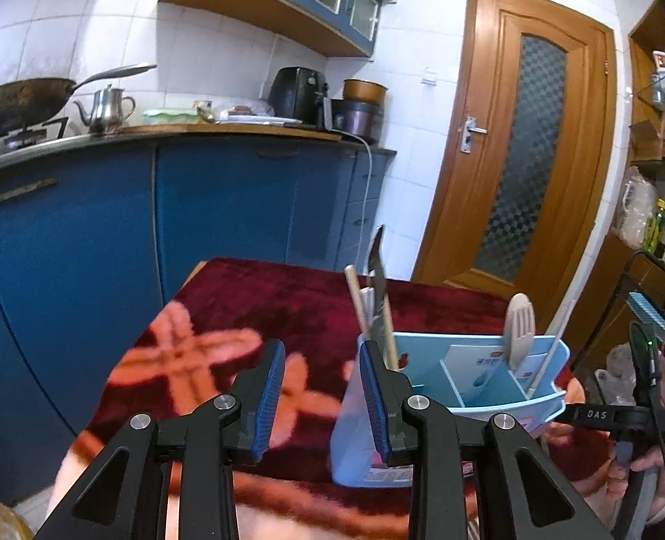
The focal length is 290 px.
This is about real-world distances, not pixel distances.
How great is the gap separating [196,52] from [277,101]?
16.19 inches

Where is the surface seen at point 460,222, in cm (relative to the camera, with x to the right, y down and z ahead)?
(62.7, -23.3, 129.4)

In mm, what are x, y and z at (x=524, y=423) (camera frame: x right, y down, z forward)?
(131, 102, 141)

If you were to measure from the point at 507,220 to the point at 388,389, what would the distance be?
141.6cm

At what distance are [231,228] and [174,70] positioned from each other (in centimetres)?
70.8

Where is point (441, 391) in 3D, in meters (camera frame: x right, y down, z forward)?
(0.076, 0.084, 0.177)

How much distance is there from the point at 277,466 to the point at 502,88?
1.515m

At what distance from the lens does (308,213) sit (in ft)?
3.293

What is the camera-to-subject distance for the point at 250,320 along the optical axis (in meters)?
0.317

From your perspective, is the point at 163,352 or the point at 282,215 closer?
the point at 163,352

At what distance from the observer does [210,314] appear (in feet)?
1.009

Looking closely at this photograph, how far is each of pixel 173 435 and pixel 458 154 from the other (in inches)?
55.60

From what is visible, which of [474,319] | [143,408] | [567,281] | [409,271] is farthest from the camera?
[409,271]

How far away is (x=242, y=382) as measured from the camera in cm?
8.6

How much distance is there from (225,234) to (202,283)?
1.229 feet

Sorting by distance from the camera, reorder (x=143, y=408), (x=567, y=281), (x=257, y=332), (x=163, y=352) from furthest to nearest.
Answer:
(x=567, y=281), (x=257, y=332), (x=163, y=352), (x=143, y=408)

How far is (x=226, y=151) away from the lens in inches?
23.50

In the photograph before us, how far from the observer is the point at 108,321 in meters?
0.469

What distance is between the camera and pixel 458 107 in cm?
112.7

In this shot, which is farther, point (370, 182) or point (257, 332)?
point (370, 182)

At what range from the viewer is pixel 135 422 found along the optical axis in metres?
0.058

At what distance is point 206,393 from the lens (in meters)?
0.214
